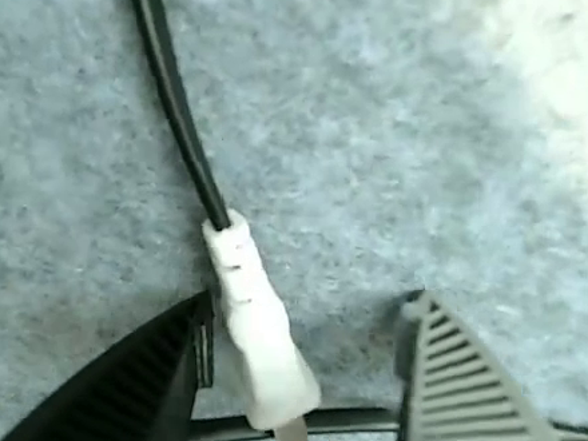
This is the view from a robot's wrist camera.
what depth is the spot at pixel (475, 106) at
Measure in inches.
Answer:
3.7 in
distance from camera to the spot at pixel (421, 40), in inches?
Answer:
3.5 in
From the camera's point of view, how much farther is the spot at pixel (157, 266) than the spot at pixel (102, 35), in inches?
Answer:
1.0 in
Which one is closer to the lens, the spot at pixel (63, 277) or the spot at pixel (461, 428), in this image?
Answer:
the spot at pixel (461, 428)
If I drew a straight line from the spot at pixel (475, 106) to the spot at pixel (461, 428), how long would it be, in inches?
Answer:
1.8 in
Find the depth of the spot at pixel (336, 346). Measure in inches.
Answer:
5.0 in
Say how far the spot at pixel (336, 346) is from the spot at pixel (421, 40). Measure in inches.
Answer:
2.6 in
